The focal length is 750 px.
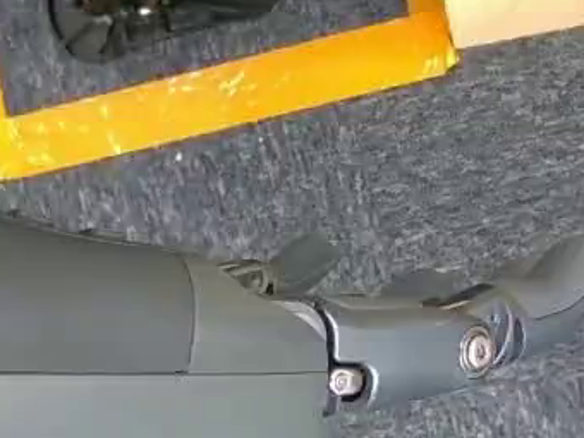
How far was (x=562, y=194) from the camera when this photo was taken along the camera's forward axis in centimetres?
57.2

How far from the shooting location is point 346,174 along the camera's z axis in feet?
2.015

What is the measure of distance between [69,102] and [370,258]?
11.41 inches

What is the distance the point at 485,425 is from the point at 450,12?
1.149 ft

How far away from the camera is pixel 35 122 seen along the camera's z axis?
26.60 inches

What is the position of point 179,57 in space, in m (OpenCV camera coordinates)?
(-0.092, -0.136, 0.639)

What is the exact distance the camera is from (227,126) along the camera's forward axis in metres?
0.635

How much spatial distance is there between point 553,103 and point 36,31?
0.441m

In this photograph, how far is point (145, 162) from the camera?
655 mm

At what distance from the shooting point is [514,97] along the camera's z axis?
57.3 cm

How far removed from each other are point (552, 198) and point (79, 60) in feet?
1.357

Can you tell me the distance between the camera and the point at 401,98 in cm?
59.6

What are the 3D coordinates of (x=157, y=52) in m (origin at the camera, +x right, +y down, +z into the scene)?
(-0.111, -0.141, 0.644)

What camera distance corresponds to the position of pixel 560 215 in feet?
1.884

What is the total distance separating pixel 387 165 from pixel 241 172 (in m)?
0.123

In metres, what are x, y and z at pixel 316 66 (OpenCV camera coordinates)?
(0.022, -0.126, 0.611)

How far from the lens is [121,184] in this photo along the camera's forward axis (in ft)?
2.174
